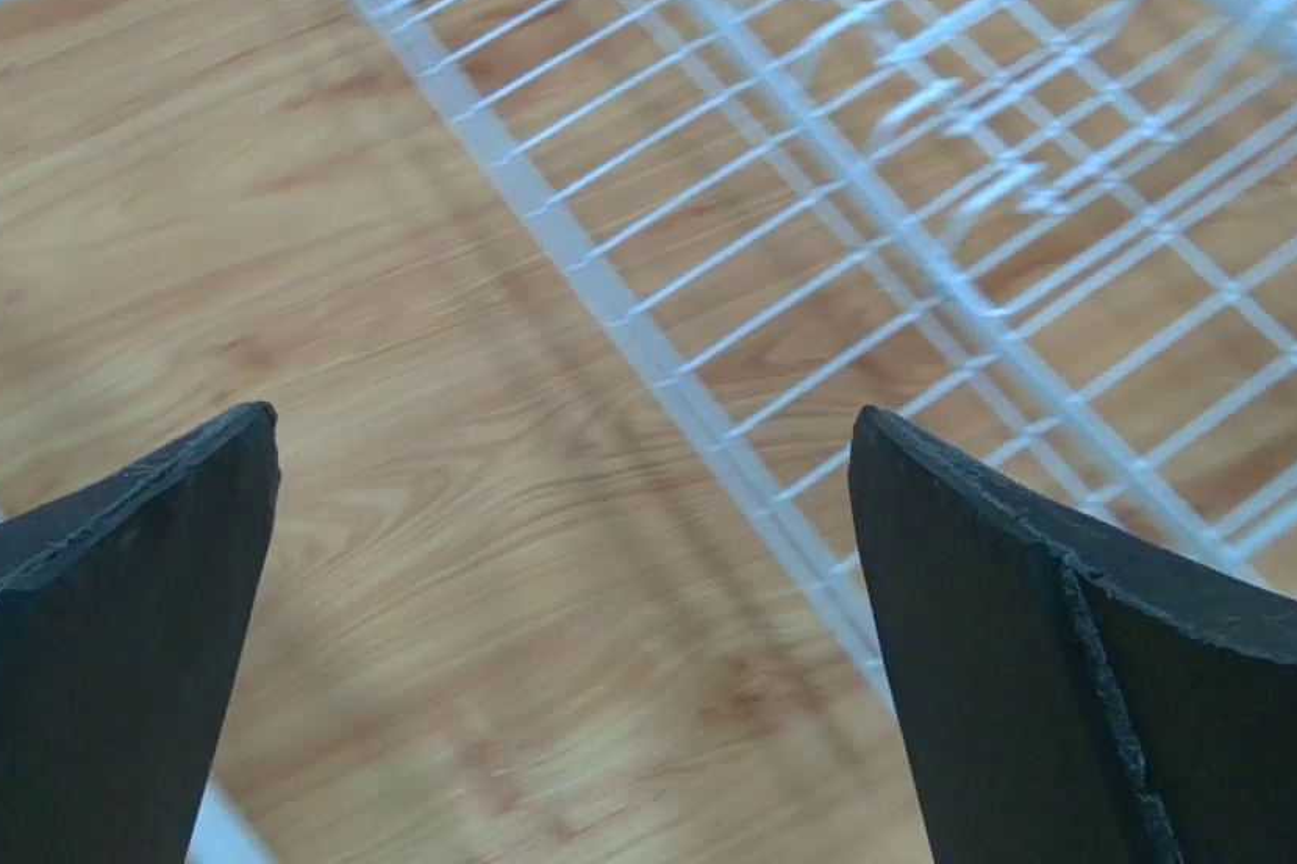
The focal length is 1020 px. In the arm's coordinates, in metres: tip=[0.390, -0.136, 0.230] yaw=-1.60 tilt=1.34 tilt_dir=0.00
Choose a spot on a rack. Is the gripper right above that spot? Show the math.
Rack: at (938, 158)
Where the gripper would land: (652, 657)
Error right in the image ≈ 0.120 m
Error up in the image ≈ 0.189 m
Image right, in the arm's axes = (cos(yaw), sin(yaw)) = (cos(-1.60), sin(-1.60)) = (-0.029, -1.000)
Image up, in the arm's axes = (-sin(yaw), cos(yaw)) = (1.000, -0.029)
Move = error right × image right + error up × image up = 0.120 × (-0.029, -1.000) + 0.189 × (1.000, -0.029) = (0.186, -0.125) m
Goal = tip + move = (0.390, -0.136) + (0.186, -0.125) = (0.576, -0.261) m
Length of the move = √(0.186² + (-0.125)²) = 0.224 m
Lined up (within 0.02 m)? 0.224 ≥ 0.02, so no
